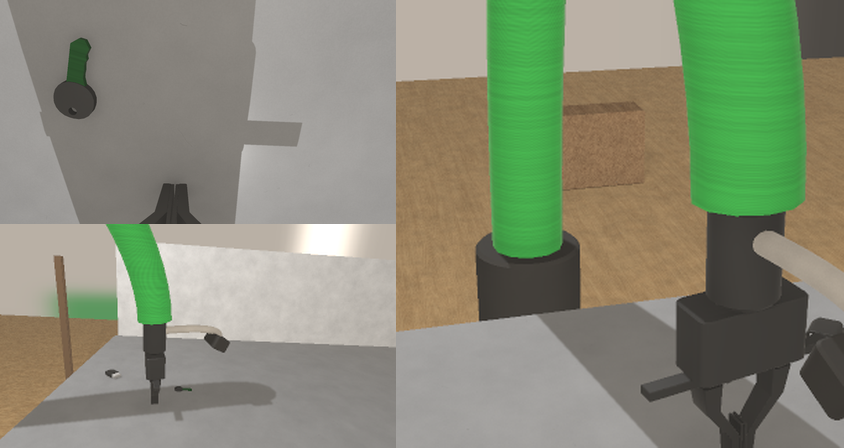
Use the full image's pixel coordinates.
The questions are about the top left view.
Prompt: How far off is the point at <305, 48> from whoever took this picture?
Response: The camera is 116 millimetres from the point at <305, 48>.

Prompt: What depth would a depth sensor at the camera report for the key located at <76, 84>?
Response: About 121 millimetres from the camera.

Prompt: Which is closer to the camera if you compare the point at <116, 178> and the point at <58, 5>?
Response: The point at <58, 5> is nearer the lens.

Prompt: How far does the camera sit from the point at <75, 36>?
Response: Around 116 millimetres.

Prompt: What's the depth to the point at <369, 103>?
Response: The point at <369, 103> sits about 127 millimetres away.

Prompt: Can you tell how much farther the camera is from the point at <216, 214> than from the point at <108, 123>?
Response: 26 millimetres farther.

